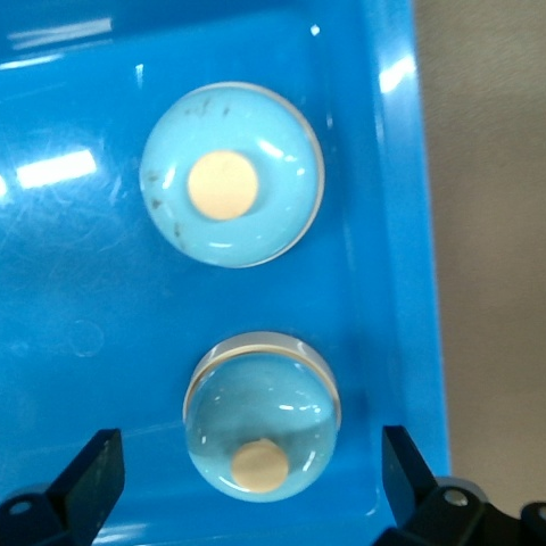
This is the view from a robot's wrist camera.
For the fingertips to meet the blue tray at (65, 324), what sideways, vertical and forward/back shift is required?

Move the gripper 78 mm left, 37 mm up and 23 mm forward.

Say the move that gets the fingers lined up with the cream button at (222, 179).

6 mm left and 91 mm up in the tool frame.

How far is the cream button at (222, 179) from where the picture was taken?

Somewhere near 124 mm.

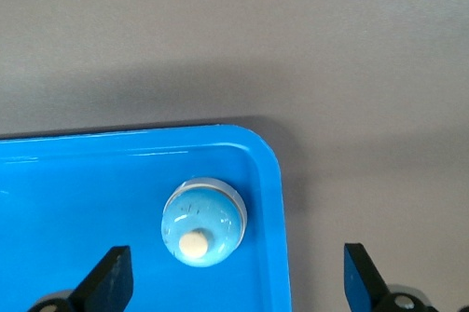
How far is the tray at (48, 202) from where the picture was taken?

Somewhere near 295 mm.

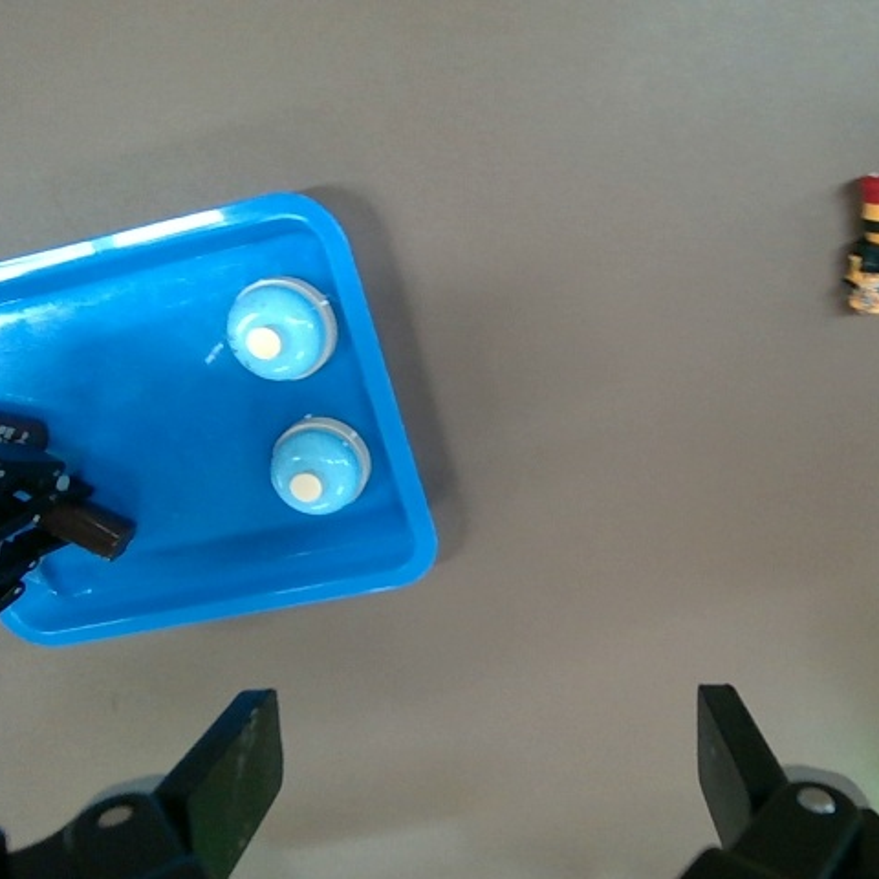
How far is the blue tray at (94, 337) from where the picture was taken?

Somewhere near 458 mm.

